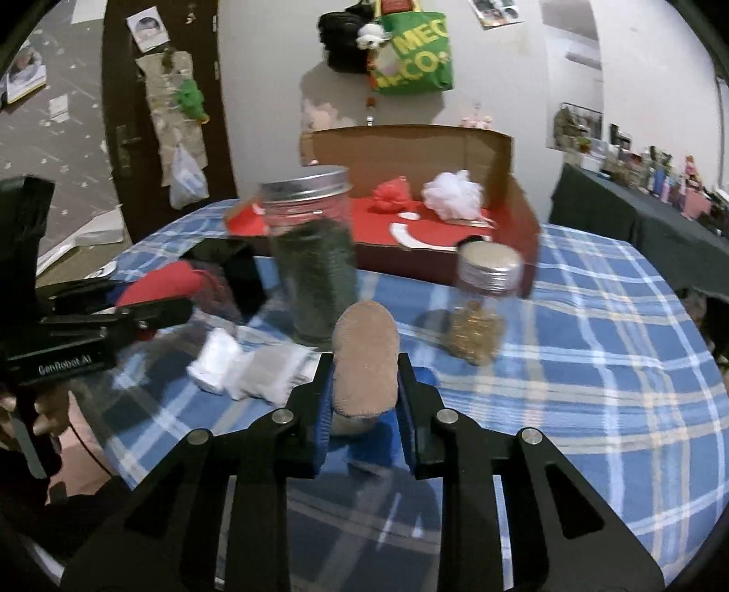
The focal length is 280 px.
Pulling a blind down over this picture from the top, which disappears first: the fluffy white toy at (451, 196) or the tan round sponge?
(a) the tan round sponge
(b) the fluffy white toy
b
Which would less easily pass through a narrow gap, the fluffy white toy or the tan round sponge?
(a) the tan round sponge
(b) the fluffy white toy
b
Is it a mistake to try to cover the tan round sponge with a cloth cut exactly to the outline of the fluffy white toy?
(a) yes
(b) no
b
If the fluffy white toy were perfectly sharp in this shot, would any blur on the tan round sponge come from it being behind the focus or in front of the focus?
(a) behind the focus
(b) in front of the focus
b
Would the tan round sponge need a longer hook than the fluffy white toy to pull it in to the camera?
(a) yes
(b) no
b
